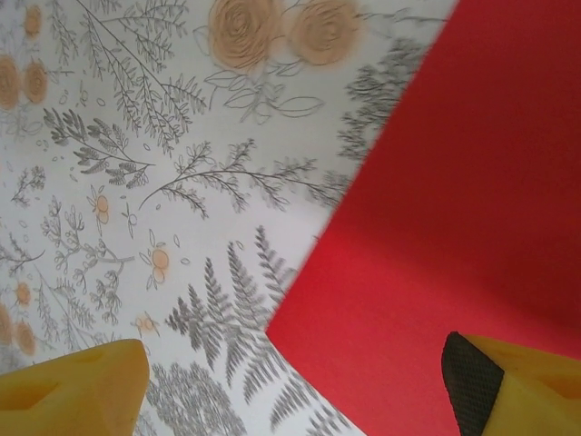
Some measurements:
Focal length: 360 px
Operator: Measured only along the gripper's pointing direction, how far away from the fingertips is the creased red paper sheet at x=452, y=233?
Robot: 0.040m
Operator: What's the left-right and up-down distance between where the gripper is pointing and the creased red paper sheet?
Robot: right: 0.055m, then up: 0.014m
